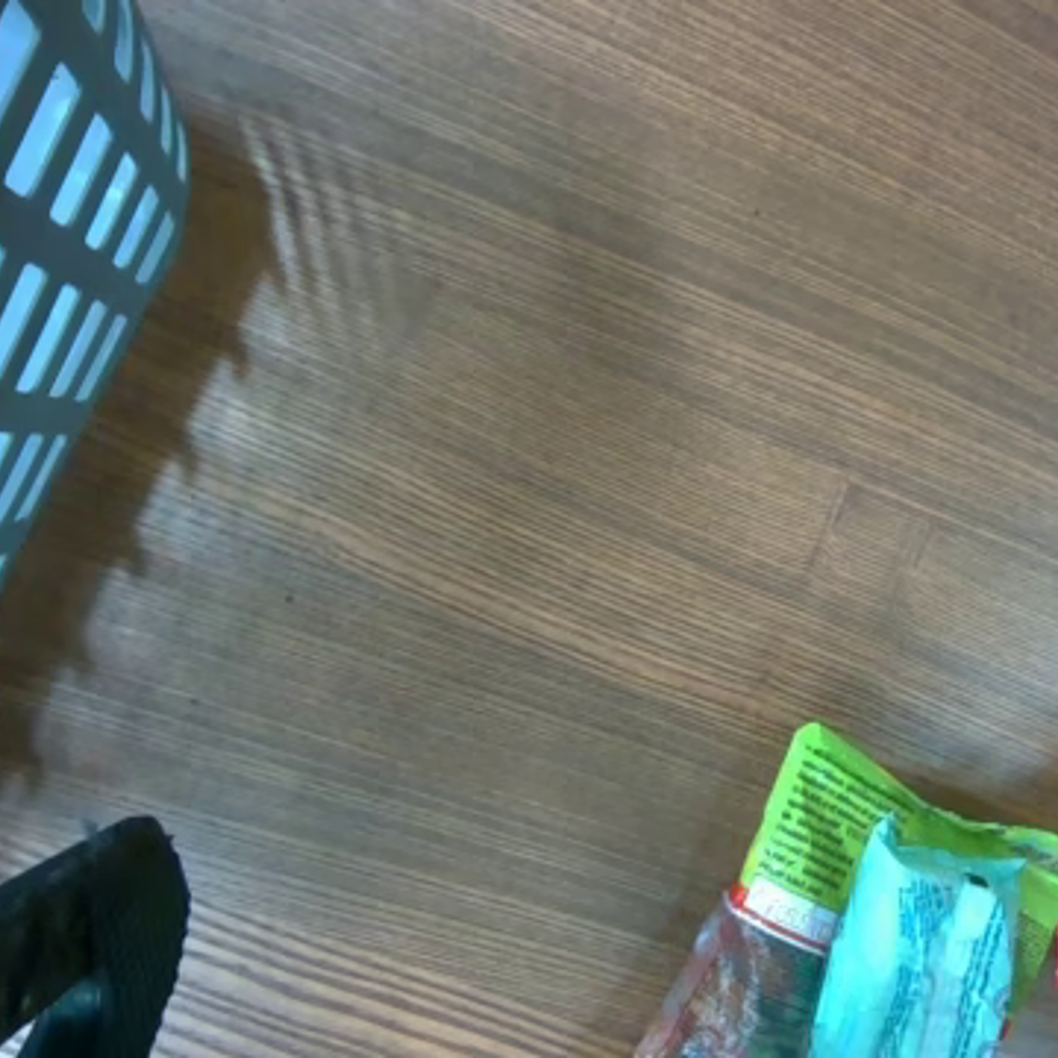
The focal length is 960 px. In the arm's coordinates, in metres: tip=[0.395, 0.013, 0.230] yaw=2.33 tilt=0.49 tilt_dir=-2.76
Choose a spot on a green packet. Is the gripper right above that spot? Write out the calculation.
Green packet: pixel (833, 792)
Going straight down, the gripper lands at: (526, 622)
Offset right in the image ≈ 0.107 m
Offset up in the image ≈ -0.059 m
Image right, in the arm's axes = (cos(yaw), sin(yaw)) = (cos(2.33), sin(2.33)) = (-0.688, 0.725)
Image up, in the arm's axes = (-sin(yaw), cos(yaw)) = (-0.725, -0.688)
Move = offset right * image right + offset up * image up = 0.107 * (-0.688, 0.725) + (-0.059) * (-0.725, -0.688) = (-0.031, 0.118) m
Target = tip + move = (0.395, 0.013) + (-0.031, 0.118) = (0.364, 0.131) m
Length of the move = sqrt((-0.031)^2 + 0.118^2) = 0.122 m
Lined up (within 0.02 m)? 0.122 >= 0.02, so no
